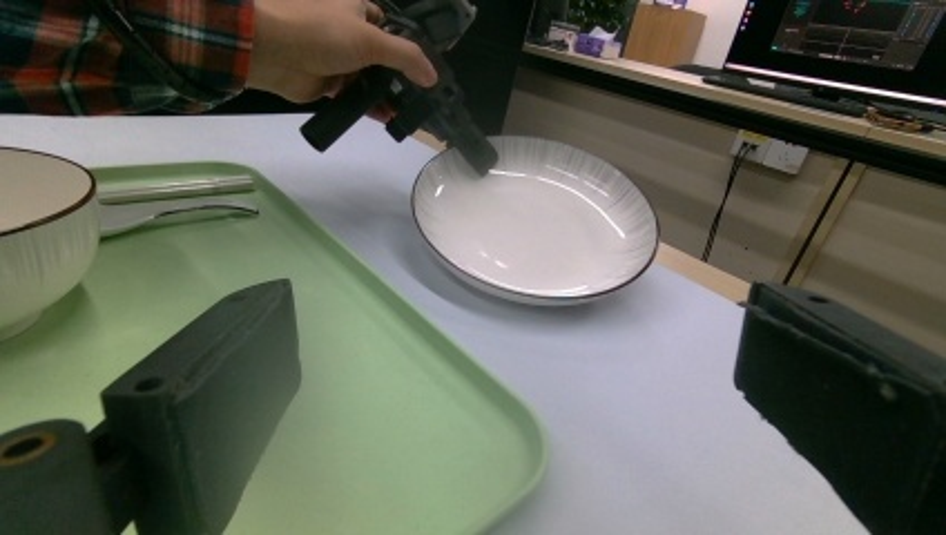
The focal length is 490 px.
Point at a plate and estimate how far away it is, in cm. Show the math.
Location: (536, 224)
Opposite edges: (416, 220), (657, 220)
Apparent size = 657 - 416 = 241 px
True size ≈ 17.5 cm
Depth = focal length · true size / apparent size = 490 · 17.5 / 241 = 35.6 cm
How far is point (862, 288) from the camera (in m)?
1.248
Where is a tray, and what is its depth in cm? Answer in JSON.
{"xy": [369, 368], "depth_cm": 23.7}
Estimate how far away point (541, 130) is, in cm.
187.0
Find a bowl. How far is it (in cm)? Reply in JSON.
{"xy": [32, 235], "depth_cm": 18.3}
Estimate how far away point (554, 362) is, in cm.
27.2
